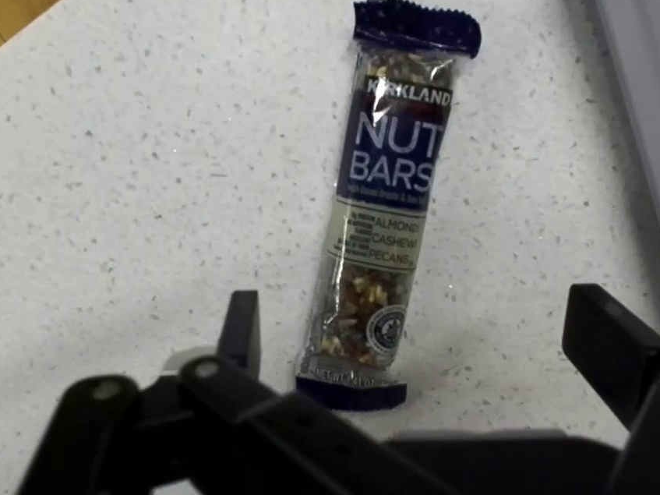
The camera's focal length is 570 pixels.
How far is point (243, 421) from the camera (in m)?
0.09
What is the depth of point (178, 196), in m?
0.23
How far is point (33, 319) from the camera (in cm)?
24.8
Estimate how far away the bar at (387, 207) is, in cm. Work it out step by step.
Actual size ≈ 15.8 cm
Edges: (355, 410), (420, 6)
Size in pixels = √((420 − 355)² + (410 − 6)²) = 409 px
Distance from the camera = focal length × actual size / size in pixels = 570 × 15.8 / 409 = 22.0 cm
